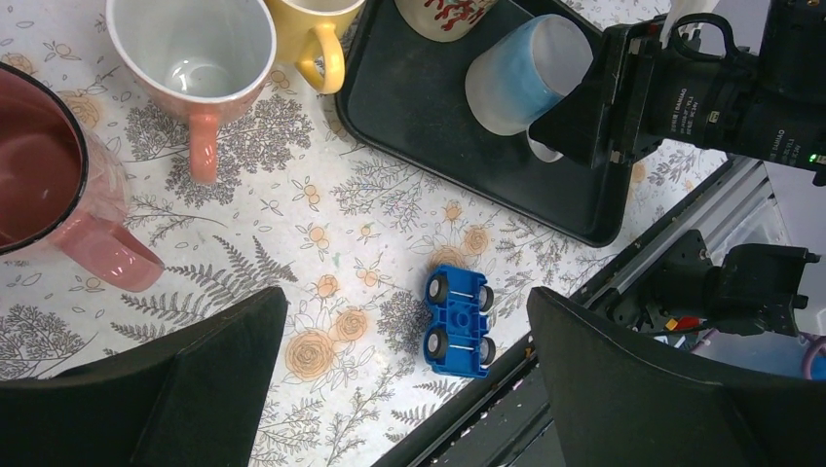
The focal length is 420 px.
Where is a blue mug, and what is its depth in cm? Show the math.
Pixel: (529, 70)
Edge pixels: (499, 40), (554, 104)
Size in pixels = √((554 − 499)² + (104 − 40)²) = 84 px
Real size ≈ 7.6 cm
Depth = focal length × real size / size in pixels = 420 × 7.6 / 84 = 38.0 cm
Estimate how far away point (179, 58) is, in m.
0.302
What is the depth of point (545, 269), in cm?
45.3
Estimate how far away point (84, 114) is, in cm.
28.3
